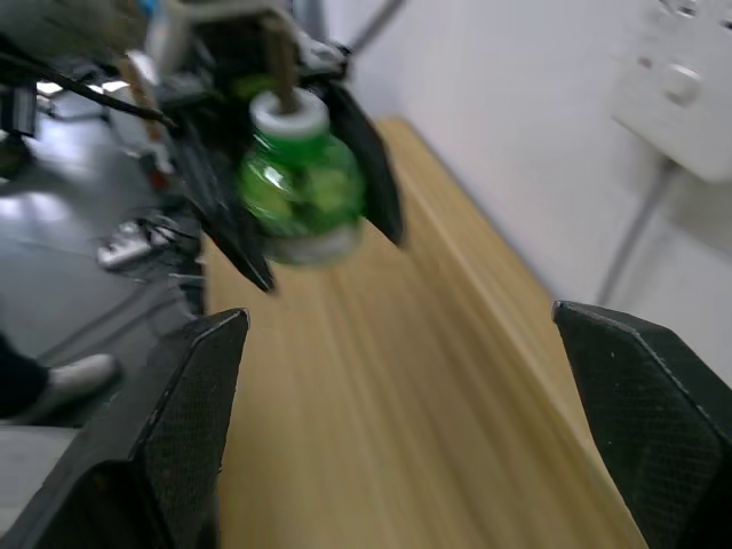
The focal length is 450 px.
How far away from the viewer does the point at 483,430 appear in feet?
1.095

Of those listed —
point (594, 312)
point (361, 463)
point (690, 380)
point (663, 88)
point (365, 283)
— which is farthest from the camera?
point (365, 283)

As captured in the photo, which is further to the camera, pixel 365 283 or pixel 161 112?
pixel 365 283

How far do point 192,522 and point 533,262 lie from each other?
1.574 ft

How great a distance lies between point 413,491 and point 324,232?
0.226 metres

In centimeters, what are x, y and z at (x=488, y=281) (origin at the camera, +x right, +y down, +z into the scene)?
(12.0, 1.1, 44.0)

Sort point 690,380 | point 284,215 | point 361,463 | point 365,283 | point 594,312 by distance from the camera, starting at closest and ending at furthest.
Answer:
point 690,380
point 594,312
point 284,215
point 361,463
point 365,283

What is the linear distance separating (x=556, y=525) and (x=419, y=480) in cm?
9.2

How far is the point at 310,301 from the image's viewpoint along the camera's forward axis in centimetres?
44.6

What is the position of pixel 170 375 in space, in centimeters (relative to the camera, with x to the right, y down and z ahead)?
(-3.0, 1.6, 6.9)

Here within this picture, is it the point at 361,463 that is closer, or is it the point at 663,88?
the point at 663,88

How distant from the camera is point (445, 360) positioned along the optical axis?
38.0cm

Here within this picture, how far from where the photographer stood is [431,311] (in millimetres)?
420

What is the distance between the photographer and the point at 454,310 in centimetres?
41.9

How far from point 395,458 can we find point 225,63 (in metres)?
0.276

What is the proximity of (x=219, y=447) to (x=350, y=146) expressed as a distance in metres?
0.129

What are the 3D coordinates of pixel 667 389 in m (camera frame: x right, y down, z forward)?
(0.045, 0.018, 0.066)

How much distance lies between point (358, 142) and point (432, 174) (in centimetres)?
42.7

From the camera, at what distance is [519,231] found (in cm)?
50.4

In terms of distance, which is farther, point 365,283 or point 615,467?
point 365,283

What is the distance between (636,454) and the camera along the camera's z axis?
0.240ft

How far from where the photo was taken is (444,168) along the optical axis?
0.594 m

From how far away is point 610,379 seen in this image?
0.267 feet
